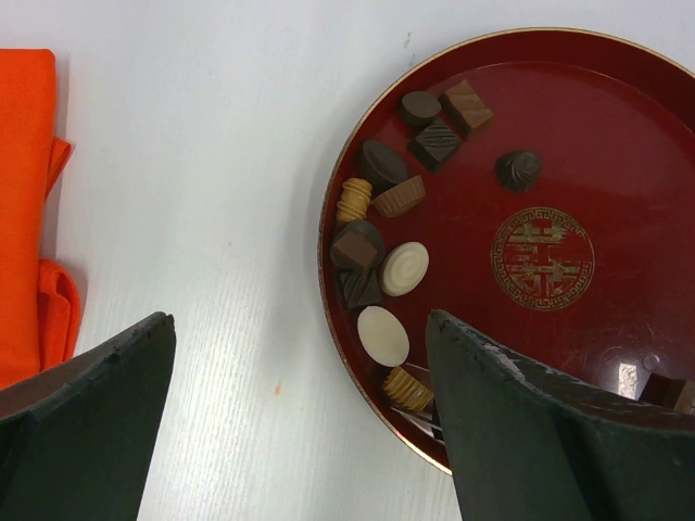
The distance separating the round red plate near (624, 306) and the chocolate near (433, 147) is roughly 166 mm.
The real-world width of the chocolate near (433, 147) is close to 29 mm.
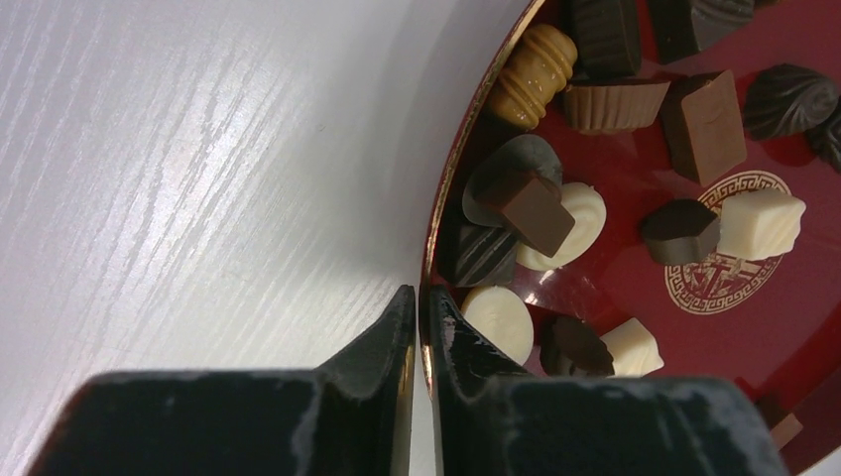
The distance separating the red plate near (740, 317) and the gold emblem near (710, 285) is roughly 34 mm.
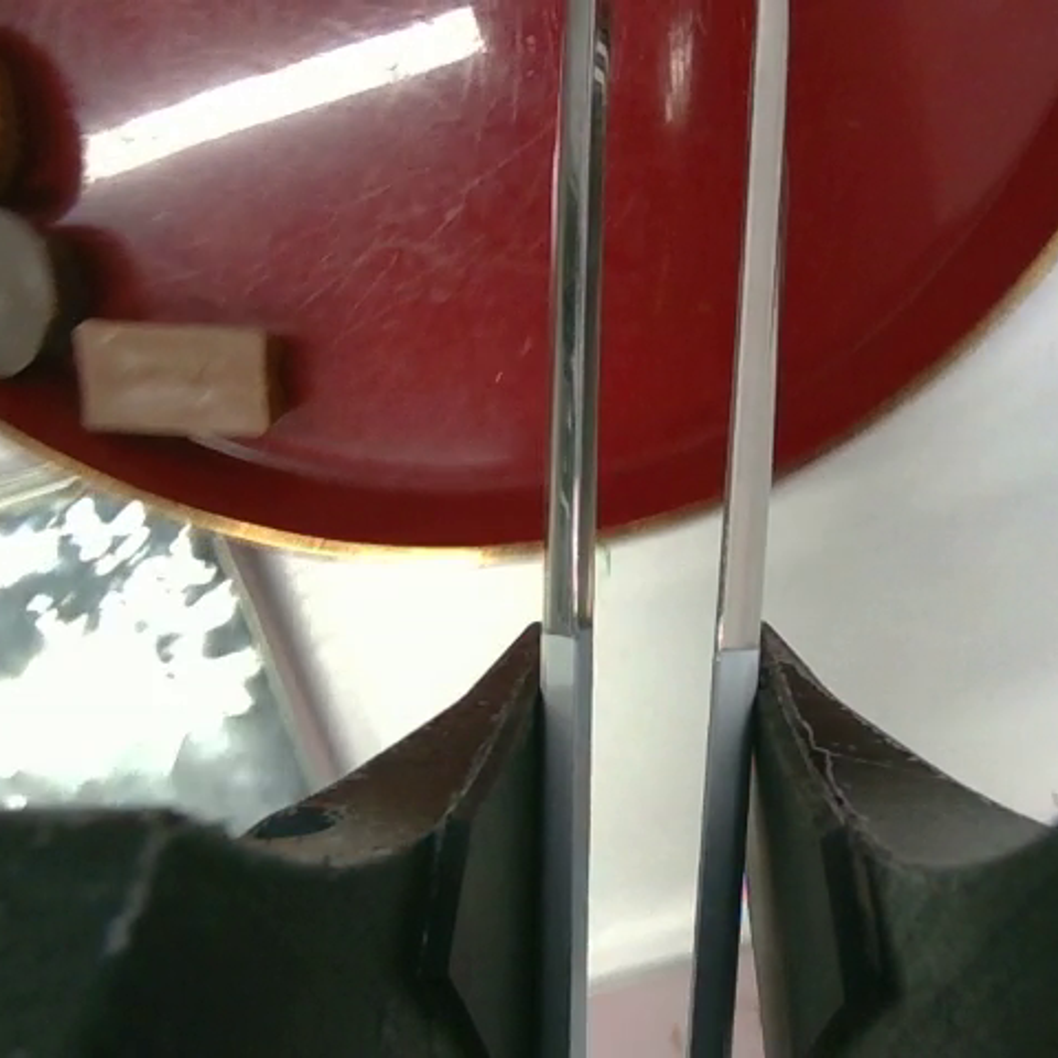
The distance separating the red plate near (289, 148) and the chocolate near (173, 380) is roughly 54 mm.
